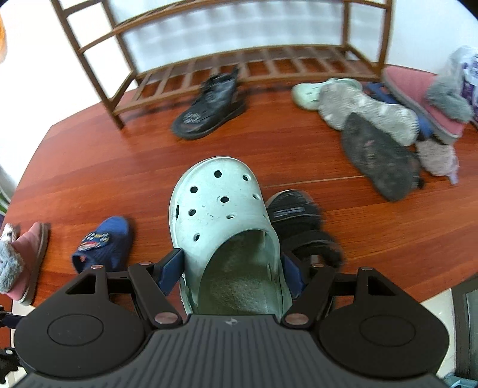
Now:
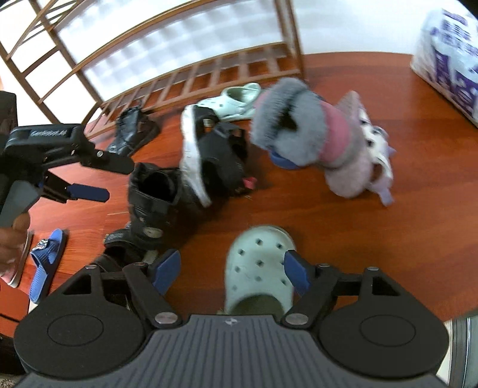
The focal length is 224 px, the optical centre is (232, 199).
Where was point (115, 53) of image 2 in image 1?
[170, 19]
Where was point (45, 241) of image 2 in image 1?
[100, 235]
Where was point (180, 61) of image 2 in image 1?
[244, 42]
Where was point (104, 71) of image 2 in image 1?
[151, 37]
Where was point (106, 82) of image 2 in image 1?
[150, 51]
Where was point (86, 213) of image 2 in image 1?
[163, 193]
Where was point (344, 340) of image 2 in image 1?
on the gripper
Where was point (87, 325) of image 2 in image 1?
on the gripper
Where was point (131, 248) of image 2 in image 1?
[316, 222]
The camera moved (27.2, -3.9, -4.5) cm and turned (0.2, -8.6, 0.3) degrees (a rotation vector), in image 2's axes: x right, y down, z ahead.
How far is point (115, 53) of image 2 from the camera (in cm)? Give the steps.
In image 1: (170, 19)
Lens distortion: too large to triangulate
Depth by eye ≈ 52.3 cm
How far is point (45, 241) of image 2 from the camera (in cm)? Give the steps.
In image 1: (100, 235)
Lens distortion: too large to triangulate
Depth by eye ≈ 36.5 cm
